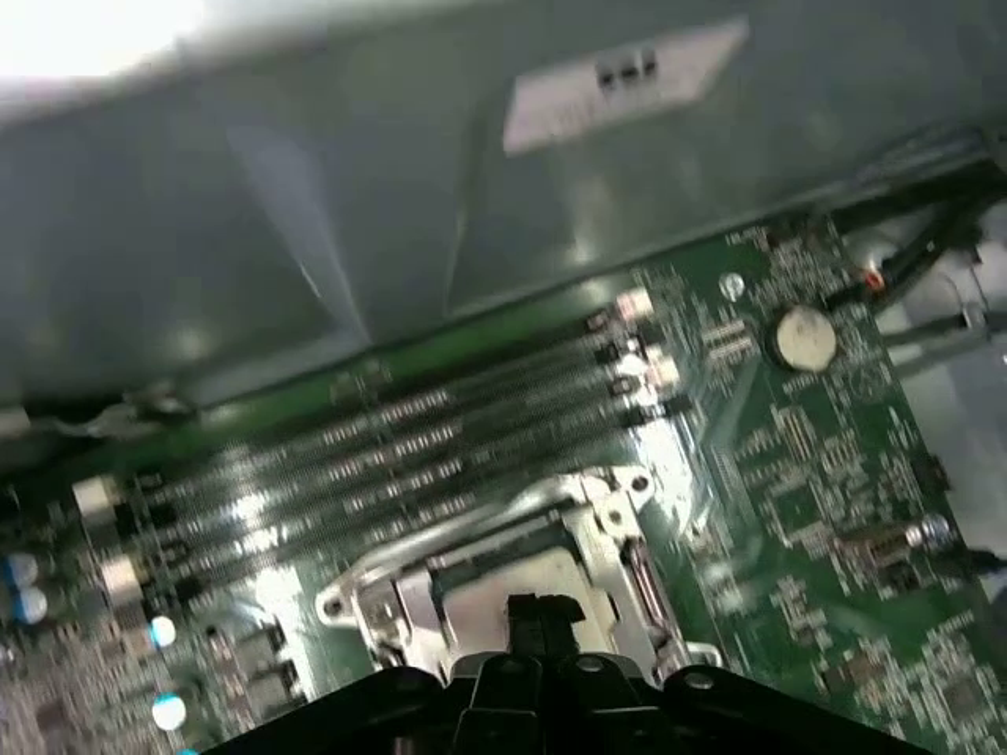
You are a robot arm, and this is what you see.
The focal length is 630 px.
<question>After turning the image a quarter turn clockwise, would the coin battery at <803, 334> sit above or below the cpu?
(a) above (b) below</question>
<answer>(b) below</answer>
<question>Working up from the photo's lower edge, would the cpu be met later than the coin battery at <803, 334>?
(a) no (b) yes</question>
<answer>(a) no</answer>
<question>Of the coin battery at <803, 334> or the cpu, which would a right-moving sweep hit last?
(a) the cpu (b) the coin battery</question>
<answer>(b) the coin battery</answer>
